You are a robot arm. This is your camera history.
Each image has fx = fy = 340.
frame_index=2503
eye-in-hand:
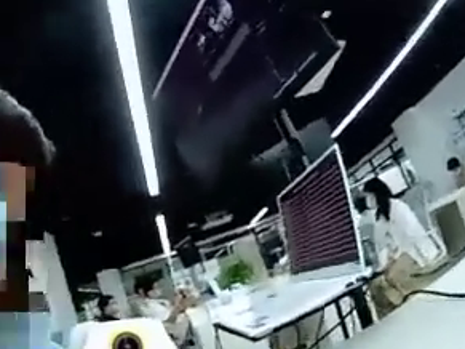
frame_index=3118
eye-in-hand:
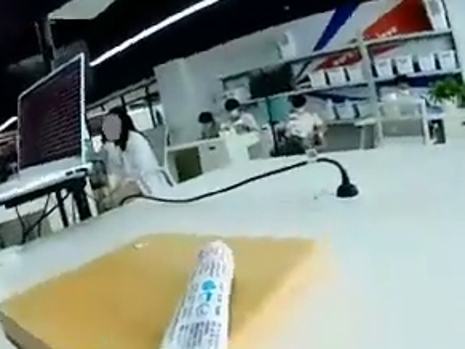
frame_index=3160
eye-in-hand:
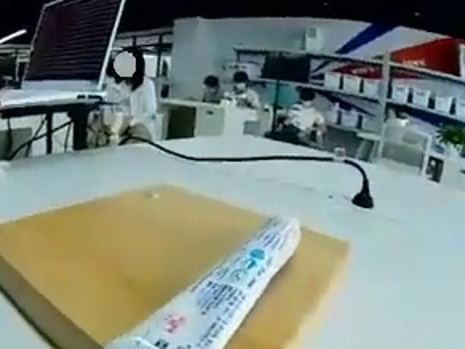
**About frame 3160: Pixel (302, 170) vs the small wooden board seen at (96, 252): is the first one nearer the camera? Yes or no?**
no

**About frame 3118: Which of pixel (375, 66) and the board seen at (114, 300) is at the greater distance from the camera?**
pixel (375, 66)

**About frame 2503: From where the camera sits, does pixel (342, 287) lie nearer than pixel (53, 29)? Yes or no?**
yes

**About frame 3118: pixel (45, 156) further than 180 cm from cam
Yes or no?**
no

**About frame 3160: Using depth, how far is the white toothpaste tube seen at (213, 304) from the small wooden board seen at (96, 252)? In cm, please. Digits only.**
10.9

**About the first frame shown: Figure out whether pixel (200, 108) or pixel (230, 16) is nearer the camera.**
pixel (230, 16)

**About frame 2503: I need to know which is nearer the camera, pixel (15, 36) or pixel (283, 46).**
pixel (283, 46)

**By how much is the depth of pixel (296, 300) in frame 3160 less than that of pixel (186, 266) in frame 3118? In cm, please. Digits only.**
10.6

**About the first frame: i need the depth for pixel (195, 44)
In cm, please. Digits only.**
89.2

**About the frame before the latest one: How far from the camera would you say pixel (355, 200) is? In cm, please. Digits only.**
53.1

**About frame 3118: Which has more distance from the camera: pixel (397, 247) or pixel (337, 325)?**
pixel (397, 247)

